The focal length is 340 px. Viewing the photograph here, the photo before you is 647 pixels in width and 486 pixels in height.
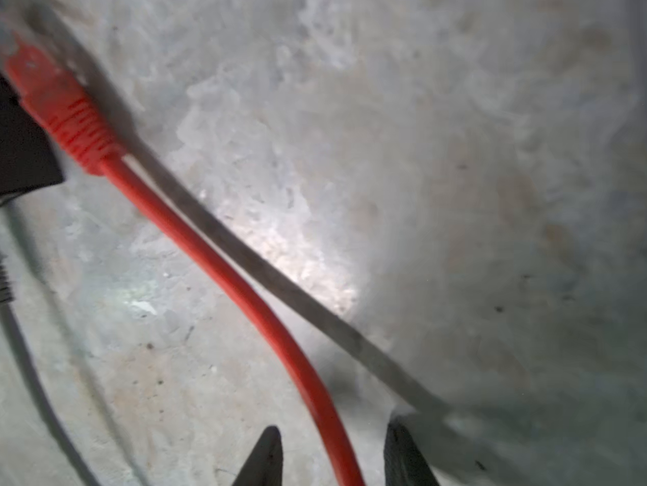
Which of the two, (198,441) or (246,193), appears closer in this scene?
(246,193)

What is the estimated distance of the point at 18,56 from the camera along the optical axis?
0.294ft

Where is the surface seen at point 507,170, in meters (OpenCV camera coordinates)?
(0.034, -0.012, 0.063)

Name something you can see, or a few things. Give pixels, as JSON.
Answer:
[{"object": "red cable", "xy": [252, 307]}]

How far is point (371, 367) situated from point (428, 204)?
0.043 m

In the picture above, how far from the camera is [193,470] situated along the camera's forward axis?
0.143 meters

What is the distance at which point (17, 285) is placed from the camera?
0.496 ft

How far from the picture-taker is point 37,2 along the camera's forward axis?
0.095 meters

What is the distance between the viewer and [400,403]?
89mm

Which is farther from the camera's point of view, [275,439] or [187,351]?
[187,351]

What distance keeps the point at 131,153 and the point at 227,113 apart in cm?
3.6

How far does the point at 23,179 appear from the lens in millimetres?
105

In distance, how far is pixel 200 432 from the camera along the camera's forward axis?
0.431 feet

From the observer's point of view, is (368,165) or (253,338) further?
(253,338)

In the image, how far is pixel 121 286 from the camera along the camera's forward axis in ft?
0.399

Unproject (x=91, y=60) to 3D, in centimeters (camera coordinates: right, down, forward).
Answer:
(-6.2, -4.6, 9.4)

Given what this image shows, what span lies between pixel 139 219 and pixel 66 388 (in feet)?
0.371

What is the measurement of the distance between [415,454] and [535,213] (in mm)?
57
